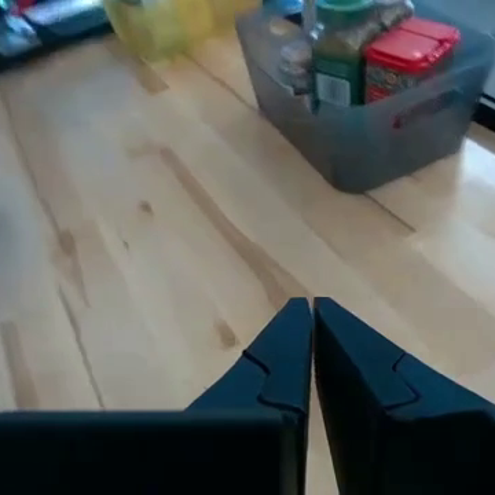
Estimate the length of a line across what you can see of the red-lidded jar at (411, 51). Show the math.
Real span ~ 7.3 cm
Opposite edges: (366, 79), (452, 27)
Span in the image = sqrt((452 - 366)**2 + (79 - 27)**2) = 100 px
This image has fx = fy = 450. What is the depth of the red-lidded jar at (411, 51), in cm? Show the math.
Depth = focal length * real span / span in the image = 450 * 7.3 / 100 = 32.9 cm
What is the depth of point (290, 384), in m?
0.065
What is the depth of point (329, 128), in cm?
30.8
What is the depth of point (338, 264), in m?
0.305
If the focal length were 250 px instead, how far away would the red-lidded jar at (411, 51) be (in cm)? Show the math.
Depth = focal length * real span / span in the image = 250 * 7.3 / 100 = 18.2 cm
